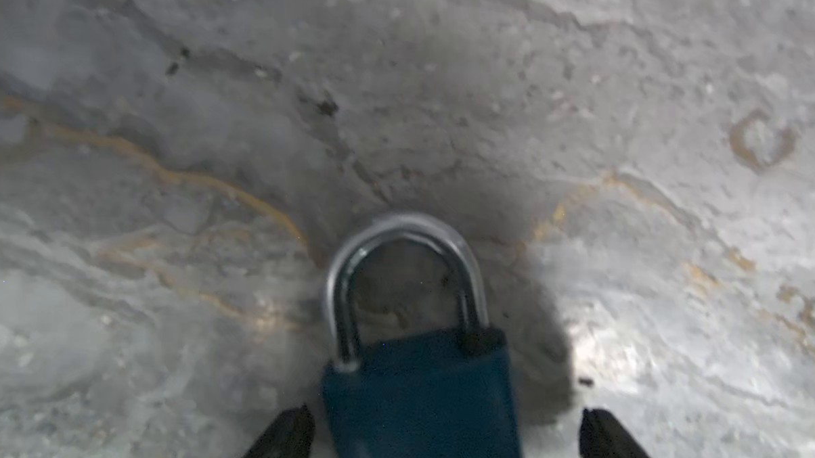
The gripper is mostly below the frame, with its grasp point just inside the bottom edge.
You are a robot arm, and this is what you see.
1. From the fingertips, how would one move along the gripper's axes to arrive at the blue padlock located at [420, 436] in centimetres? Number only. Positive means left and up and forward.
+0.5, +0.8, -0.4
